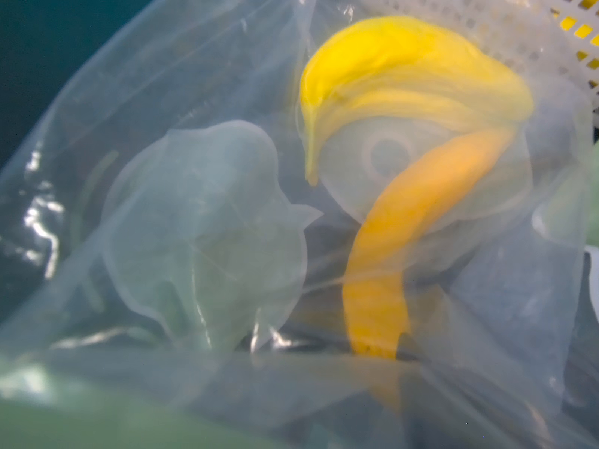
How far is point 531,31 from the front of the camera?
6.03 inches

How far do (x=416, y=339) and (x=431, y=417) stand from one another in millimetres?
88

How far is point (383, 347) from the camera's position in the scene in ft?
0.46

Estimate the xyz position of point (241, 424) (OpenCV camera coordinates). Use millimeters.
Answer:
(-18, 60, 85)

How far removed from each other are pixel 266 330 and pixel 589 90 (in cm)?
26.2

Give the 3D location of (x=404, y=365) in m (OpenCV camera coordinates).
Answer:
(0.033, 0.041, 0.078)

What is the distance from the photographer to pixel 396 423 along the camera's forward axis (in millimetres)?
122

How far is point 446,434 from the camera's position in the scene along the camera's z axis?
0.06 meters

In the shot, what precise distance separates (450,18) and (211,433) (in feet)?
0.86

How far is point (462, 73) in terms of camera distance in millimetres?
157

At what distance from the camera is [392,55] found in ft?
0.51

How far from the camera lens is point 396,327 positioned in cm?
14.3

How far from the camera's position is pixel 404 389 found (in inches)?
3.09

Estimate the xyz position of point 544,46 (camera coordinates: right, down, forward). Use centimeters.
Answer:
(16.8, -11.3, 15.4)

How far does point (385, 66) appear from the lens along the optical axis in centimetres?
15.8
